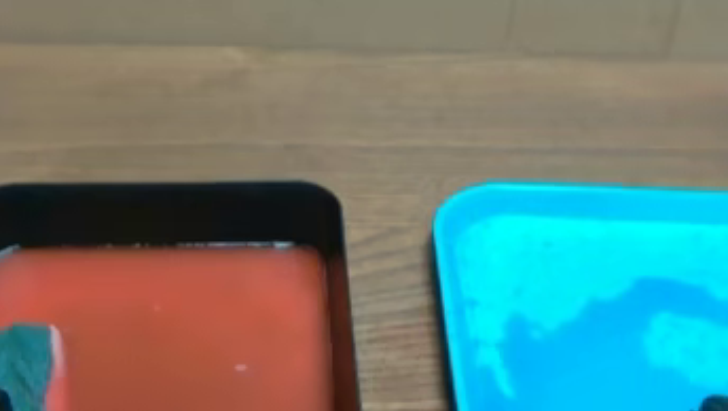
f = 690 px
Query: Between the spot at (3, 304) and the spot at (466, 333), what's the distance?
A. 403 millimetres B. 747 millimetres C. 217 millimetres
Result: C. 217 millimetres
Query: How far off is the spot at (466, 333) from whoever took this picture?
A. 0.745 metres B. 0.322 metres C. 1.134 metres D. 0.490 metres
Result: B. 0.322 metres
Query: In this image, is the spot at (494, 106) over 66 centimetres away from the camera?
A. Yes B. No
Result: B. No
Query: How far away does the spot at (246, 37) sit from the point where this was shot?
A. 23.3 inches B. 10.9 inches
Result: A. 23.3 inches
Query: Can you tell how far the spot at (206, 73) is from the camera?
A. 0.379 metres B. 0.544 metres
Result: B. 0.544 metres
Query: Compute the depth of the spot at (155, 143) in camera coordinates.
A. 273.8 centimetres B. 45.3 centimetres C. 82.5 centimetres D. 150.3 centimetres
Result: B. 45.3 centimetres
